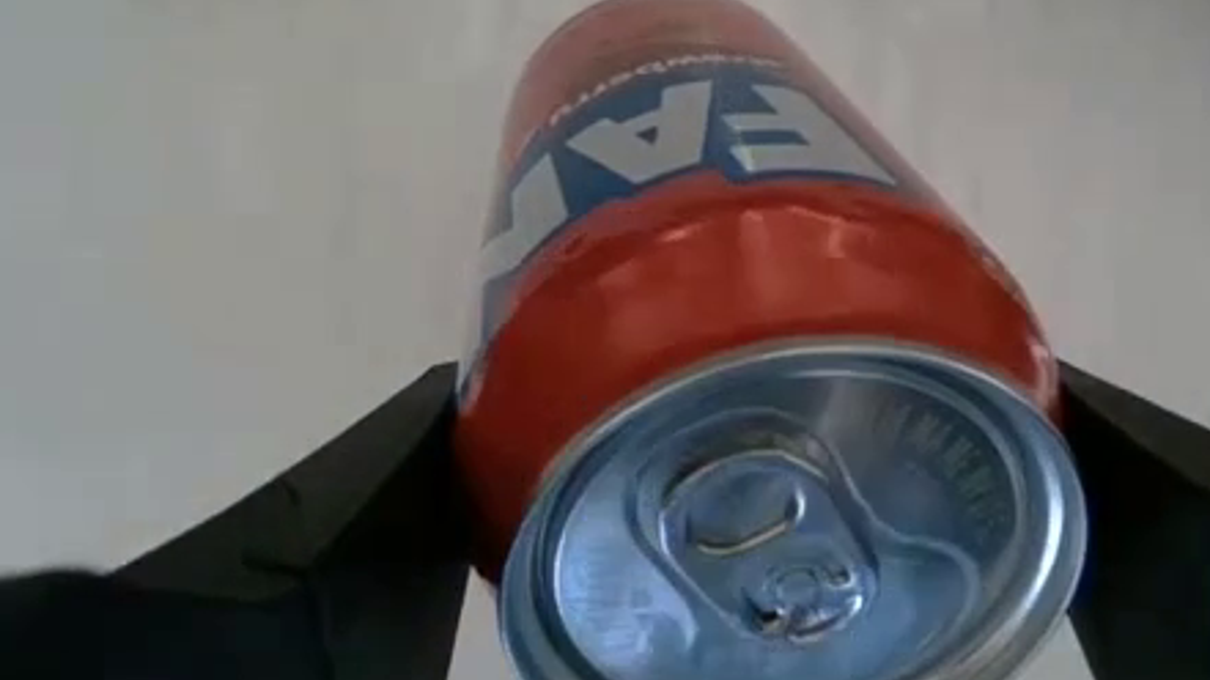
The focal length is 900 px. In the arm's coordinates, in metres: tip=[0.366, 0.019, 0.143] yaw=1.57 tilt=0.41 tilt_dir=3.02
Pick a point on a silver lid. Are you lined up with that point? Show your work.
Silver lid: pixel (799, 544)
Where the gripper would land: (759, 418)
Offset right in the picture ≈ -0.002 m
Offset up in the picture ≈ -0.006 m
Picture right, in the arm's axes = (cos(yaw), sin(yaw)) = (cos(1.57), sin(1.57)) = (0.001, 1.000)
Picture up, in the arm's axes = (-sin(yaw), cos(yaw)) = (-1.000, 0.001)
Move = offset right · picture right + offset up · picture up = -0.002 · (0.001, 1.000) + (-0.006) · (-1.000, 0.001) = (0.006, -0.002) m
New position = tip + move = (0.366, 0.019) + (0.006, -0.002) = (0.372, 0.017) m
Length of the move = √(0.006² + (-0.002)²) = 0.006 m
Lined up (within 0.02 m)? 0.006 < 0.02, so yes
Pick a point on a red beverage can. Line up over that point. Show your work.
Red beverage can: pixel (731, 270)
Where the gripper would land: (759, 418)
Offset right in the picture ≈ -0.008 m
Offset up in the picture ≈ 0.017 m
Picture right, in the arm's axes = (cos(yaw), sin(yaw)) = (cos(1.57), sin(1.57)) = (0.001, 1.000)
Picture up, in the arm's axes = (-sin(yaw), cos(yaw)) = (-1.000, 0.001)
Move = offset right · picture right + offset up · picture up = -0.008 · (0.001, 1.000) + 0.017 · (-1.000, 0.001) = (-0.017, -0.008) m
New position = tip + move = (0.366, 0.019) + (-0.017, -0.008) = (0.349, 0.011) m
Length of the move = √((-0.017)² + (-0.008)²) = 0.019 m
Lined up to begin with (within 0.02 m)? 0.019 < 0.02, so yes
